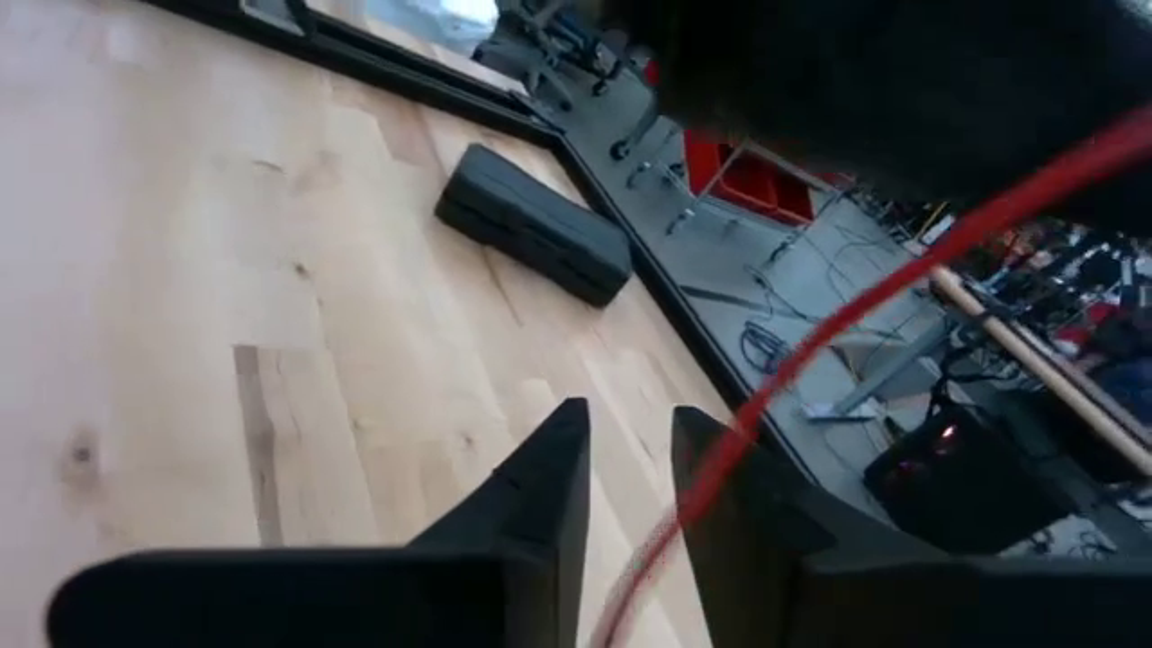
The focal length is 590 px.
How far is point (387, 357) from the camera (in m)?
0.31
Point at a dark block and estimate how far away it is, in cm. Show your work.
Position in the image: (497, 206)
Opposite edges: (452, 177), (625, 281)
Size in pixels = √((625 − 452)² + (281 − 177)²) = 202 px
Physical size ≈ 15.2 cm
Depth = focal length × physical size ÷ size in pixels = 590 × 15.2 ÷ 202 = 44.4 cm
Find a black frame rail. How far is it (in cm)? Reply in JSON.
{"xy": [333, 45], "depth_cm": 50.3}
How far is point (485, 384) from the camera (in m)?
0.34
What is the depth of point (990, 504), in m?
2.02
